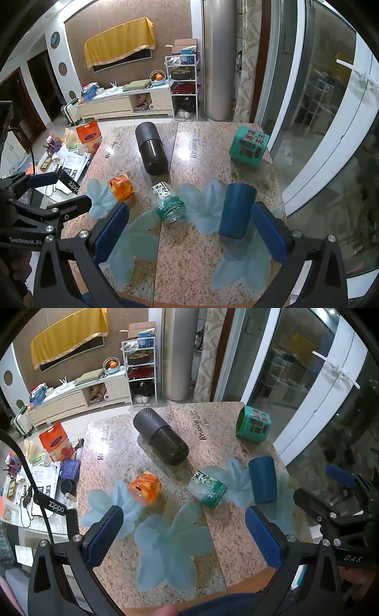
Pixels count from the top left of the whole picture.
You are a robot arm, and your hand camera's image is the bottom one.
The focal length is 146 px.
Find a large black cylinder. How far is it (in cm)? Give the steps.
Position in the image: (161, 436)
Edges: (150, 446), (171, 427)
Size in the image = √((171 - 150)² + (446 - 427)²) = 28 px
Physical size ≈ 7.1 cm
Distance = focal length × physical size / size in the image = 146 × 7.1 / 28 = 37.0 cm
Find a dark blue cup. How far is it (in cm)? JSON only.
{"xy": [262, 479], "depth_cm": 32.8}
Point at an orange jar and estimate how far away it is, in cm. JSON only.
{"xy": [145, 489], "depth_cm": 28.1}
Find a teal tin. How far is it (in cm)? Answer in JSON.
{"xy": [253, 425], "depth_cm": 38.6}
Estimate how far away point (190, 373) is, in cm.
147.1
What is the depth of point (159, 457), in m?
0.396
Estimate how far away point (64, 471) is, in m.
0.595
